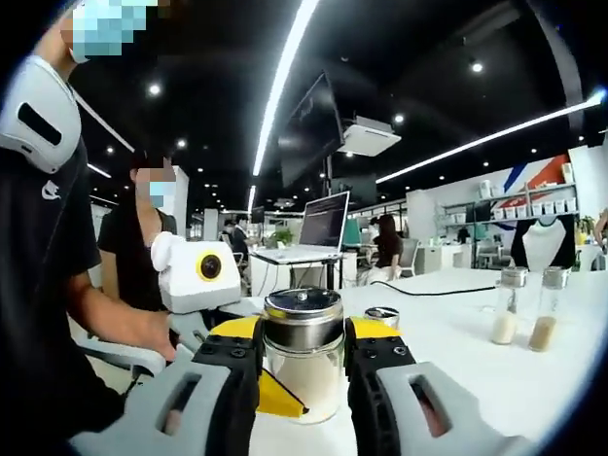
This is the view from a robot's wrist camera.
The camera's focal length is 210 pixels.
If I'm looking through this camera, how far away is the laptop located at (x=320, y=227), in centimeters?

88.9 centimeters

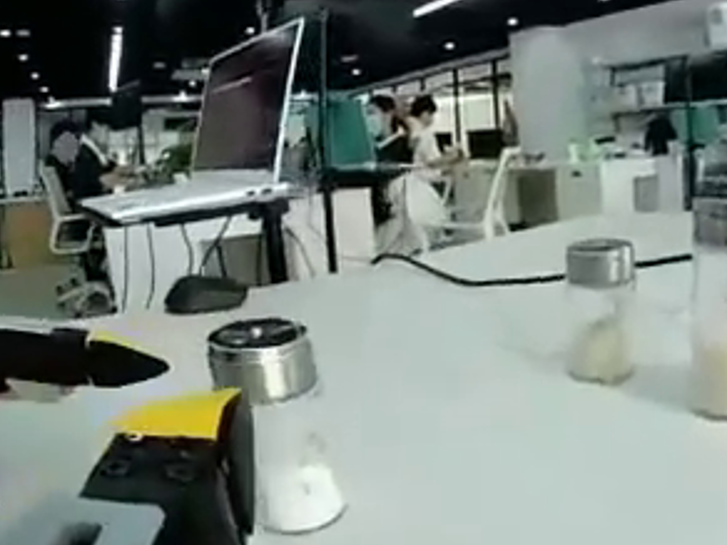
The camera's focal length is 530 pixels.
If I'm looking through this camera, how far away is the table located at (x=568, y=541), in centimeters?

18.0 centimeters

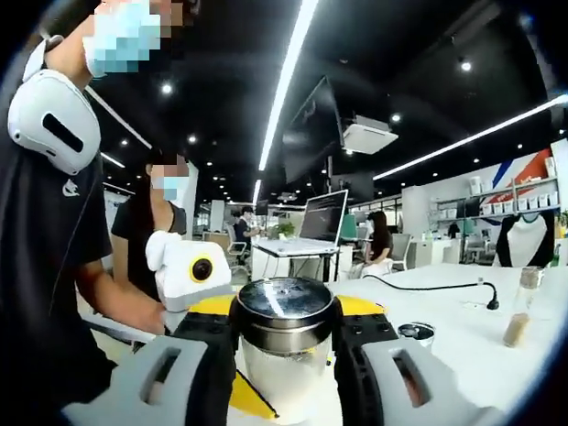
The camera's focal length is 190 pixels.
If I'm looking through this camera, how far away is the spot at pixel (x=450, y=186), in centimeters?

373.2 centimeters

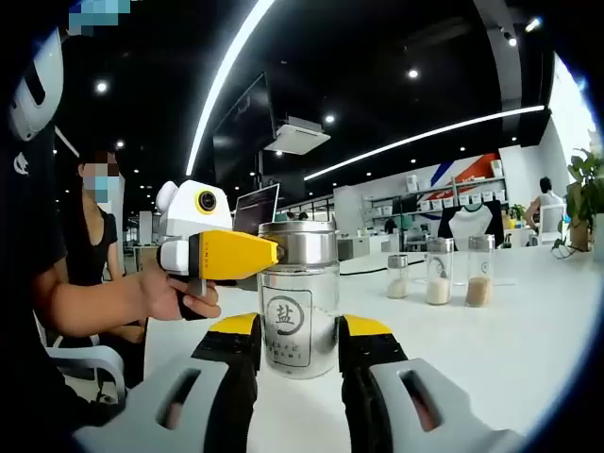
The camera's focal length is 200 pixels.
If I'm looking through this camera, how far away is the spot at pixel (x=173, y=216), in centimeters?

15.7 centimeters

